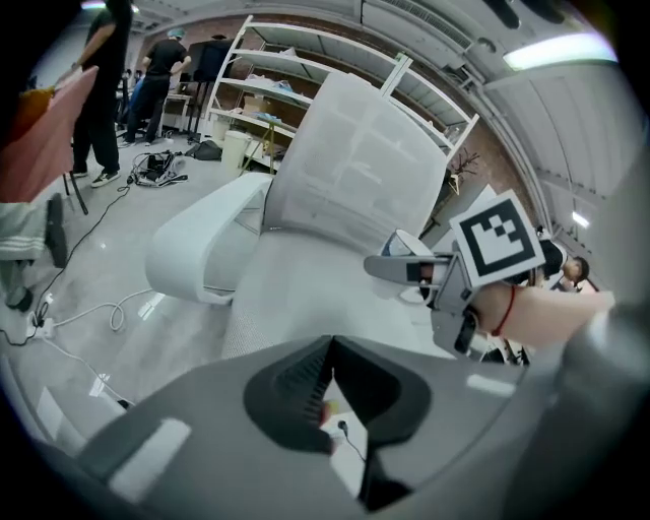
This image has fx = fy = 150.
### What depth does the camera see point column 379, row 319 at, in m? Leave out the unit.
0.340

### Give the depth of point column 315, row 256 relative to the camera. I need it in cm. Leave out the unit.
39.5

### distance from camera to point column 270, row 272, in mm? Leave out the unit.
295

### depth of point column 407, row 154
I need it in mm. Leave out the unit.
350

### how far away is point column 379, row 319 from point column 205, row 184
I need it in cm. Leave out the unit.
158.9

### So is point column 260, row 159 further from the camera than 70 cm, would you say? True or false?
True.

